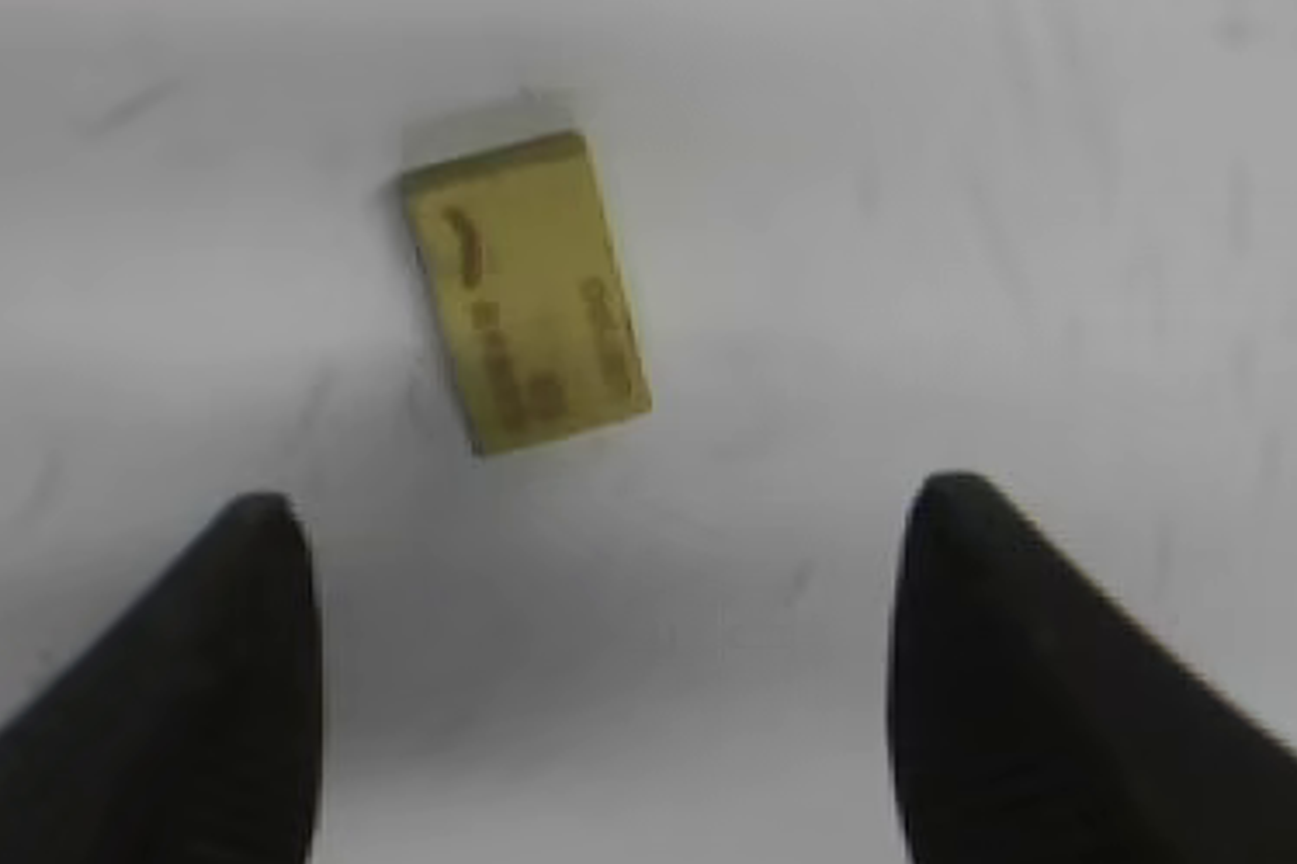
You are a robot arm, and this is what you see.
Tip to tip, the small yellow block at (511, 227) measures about 1.3 in.
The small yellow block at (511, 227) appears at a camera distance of 7.3 in.
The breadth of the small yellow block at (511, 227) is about 0.8 in.
